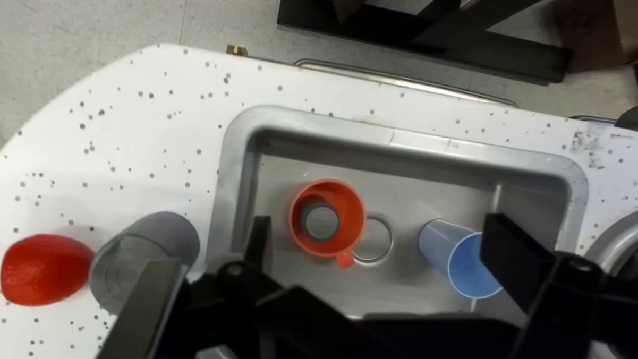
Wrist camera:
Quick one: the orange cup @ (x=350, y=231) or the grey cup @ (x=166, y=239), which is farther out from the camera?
The orange cup
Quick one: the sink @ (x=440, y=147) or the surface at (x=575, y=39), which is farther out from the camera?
The surface at (x=575, y=39)
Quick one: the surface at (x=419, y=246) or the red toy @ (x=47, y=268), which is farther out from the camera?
The surface at (x=419, y=246)
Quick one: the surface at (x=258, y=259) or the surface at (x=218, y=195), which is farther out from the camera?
The surface at (x=218, y=195)
